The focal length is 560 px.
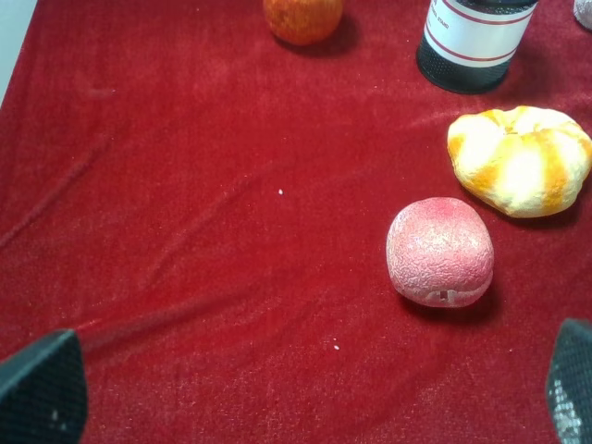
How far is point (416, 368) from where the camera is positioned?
365mm

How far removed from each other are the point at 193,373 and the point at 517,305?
22.3 centimetres

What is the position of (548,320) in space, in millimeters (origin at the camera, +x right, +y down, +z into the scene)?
(172, 68, 385)

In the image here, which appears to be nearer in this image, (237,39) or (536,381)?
(536,381)

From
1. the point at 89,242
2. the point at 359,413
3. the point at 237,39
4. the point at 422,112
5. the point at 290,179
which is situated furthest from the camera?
the point at 237,39

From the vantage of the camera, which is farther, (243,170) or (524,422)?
(243,170)

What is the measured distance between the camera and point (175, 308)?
0.38 metres

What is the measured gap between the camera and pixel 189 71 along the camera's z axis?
1.633 ft

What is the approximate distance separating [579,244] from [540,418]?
136 millimetres

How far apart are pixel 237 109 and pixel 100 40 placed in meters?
0.15

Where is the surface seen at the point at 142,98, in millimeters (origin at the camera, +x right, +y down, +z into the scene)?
(-129, -103, 480)

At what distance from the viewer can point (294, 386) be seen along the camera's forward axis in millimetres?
357

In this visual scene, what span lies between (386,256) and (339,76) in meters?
0.18

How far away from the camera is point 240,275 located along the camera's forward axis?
396 millimetres

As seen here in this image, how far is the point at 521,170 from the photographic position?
0.40 meters

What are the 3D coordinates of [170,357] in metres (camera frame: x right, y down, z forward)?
(-0.081, 0.089, 0.365)

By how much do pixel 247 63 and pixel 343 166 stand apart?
13.8 cm

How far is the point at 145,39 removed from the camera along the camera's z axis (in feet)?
1.70

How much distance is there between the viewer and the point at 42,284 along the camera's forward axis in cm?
38.9

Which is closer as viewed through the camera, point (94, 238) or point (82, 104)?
point (94, 238)

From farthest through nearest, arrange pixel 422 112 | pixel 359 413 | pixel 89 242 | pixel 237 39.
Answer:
pixel 237 39
pixel 422 112
pixel 89 242
pixel 359 413

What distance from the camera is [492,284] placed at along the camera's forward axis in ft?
1.30

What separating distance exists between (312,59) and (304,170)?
12.4cm
